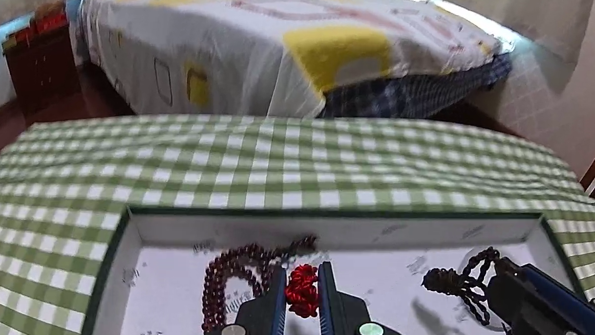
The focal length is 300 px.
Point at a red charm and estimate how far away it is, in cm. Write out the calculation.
Pixel: (300, 291)
Edge pixels: (299, 265), (303, 317)
Size in pixels = √((303 - 299)² + (317 - 265)²) = 52 px
Physical size ≈ 2.2 cm
Distance from the camera = focal length × physical size / size in pixels = 300 × 2.2 / 52 = 12.7 cm
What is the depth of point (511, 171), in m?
0.336
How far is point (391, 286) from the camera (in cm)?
18.5
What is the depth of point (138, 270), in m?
0.173
